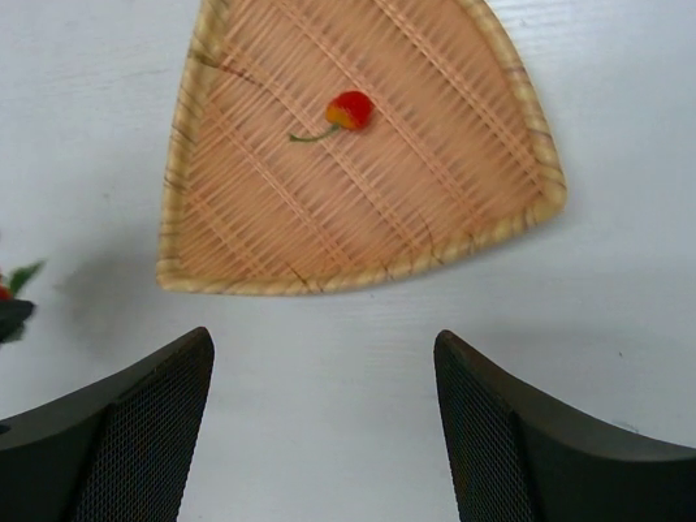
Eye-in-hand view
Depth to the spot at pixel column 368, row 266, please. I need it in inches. approx. 11.4 in
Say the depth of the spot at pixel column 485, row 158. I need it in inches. approx. 10.7 in
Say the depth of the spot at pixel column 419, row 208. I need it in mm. approx. 291 mm
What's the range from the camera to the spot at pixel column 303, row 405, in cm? approx. 36.0 cm
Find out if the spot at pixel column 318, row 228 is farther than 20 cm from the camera yes
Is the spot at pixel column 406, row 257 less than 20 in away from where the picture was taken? yes
